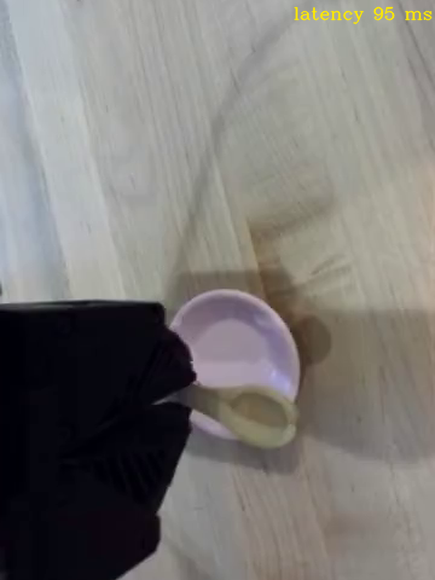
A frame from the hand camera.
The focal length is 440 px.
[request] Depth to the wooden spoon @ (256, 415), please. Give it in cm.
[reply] 19.7 centimetres
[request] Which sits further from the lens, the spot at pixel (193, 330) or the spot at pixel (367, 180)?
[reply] the spot at pixel (193, 330)
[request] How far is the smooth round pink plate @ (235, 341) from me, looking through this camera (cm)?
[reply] 23.6 centimetres
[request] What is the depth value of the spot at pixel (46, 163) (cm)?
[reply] 30.2 centimetres
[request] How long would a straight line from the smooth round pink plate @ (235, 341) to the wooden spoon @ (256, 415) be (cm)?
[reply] 4.9 centimetres
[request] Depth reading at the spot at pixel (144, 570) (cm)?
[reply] 28.1 centimetres
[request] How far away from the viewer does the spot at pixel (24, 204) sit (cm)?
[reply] 31.5 centimetres
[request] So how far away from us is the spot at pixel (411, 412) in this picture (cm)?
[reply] 20.2 centimetres
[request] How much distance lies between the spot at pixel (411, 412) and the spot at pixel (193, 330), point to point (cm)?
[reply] 11.6 centimetres
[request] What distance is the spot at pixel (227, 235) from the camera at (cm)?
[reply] 24.0 centimetres
